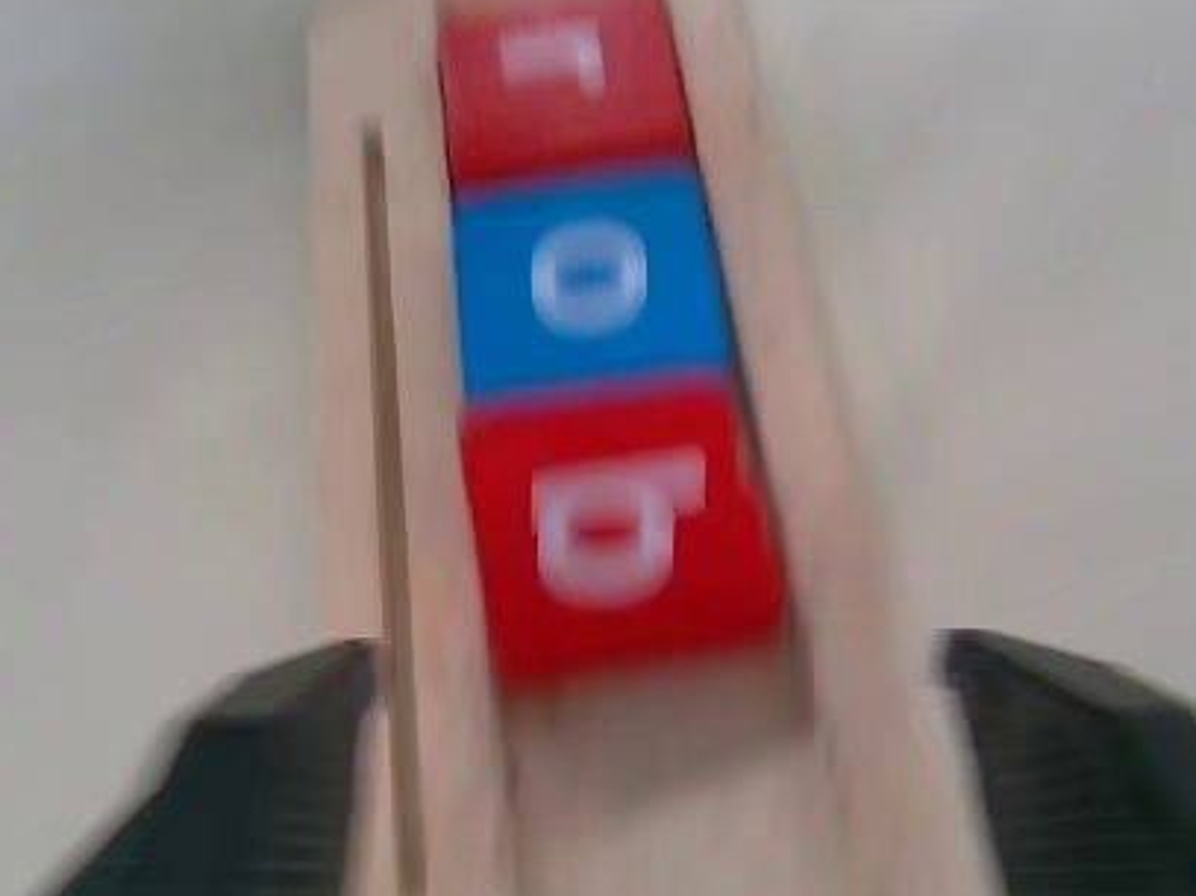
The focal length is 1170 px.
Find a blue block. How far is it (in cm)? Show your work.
Pixel: (556, 248)
Opposite edges: (460, 297), (715, 269)
Apparent size = √((715 - 460)² + (297 - 269)²) = 257 px
Real size ≈ 3.1 cm
Depth = focal length × real size / apparent size = 1170 × 3.1 / 257 = 14.1 cm
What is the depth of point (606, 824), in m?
0.12
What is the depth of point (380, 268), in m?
0.15
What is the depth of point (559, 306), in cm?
13.7
